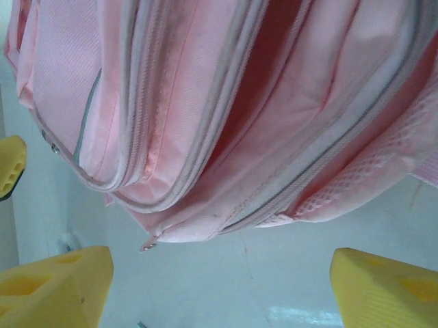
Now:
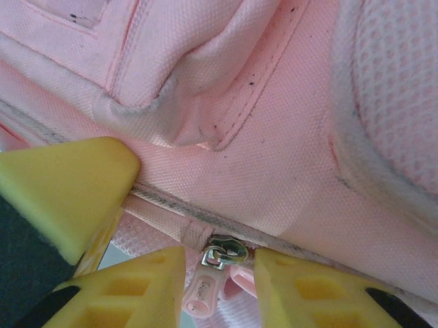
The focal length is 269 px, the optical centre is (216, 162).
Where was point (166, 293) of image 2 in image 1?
on the gripper
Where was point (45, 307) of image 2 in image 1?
on the gripper
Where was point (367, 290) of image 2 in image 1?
on the gripper
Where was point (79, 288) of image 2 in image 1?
on the gripper
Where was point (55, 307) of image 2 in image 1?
on the gripper
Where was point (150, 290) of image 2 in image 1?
on the gripper
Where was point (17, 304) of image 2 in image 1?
out of view
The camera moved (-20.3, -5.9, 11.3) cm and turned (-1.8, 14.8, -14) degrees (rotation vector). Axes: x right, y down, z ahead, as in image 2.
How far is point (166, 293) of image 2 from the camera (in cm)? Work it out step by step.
Same point in image 1: it moves with the camera, so can't triangulate
Depth by eye ≈ 6.8 cm
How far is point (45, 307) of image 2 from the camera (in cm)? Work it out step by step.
Same point in image 1: it moves with the camera, so can't triangulate
Depth by eye ≈ 5.7 cm
